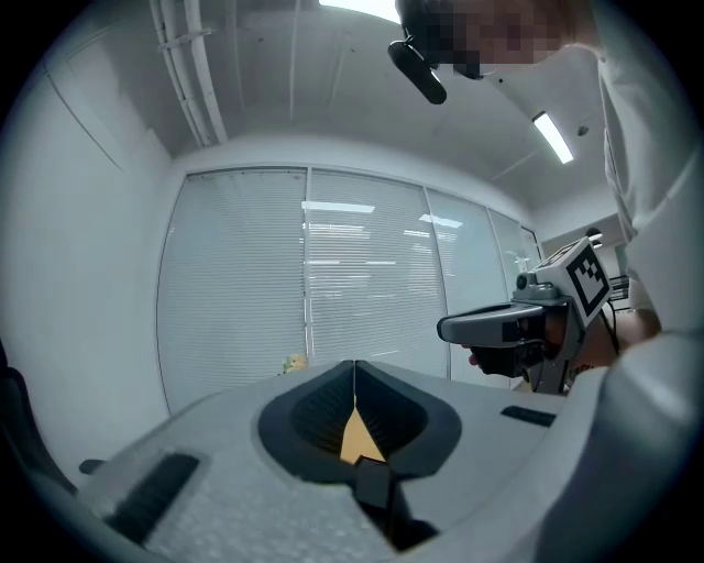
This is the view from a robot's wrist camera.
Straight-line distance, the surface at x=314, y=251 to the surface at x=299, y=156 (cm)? 83.7cm
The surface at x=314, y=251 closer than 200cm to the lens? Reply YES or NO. YES
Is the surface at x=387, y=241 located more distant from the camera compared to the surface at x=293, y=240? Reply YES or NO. YES
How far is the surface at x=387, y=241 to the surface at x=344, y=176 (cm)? 63.5cm
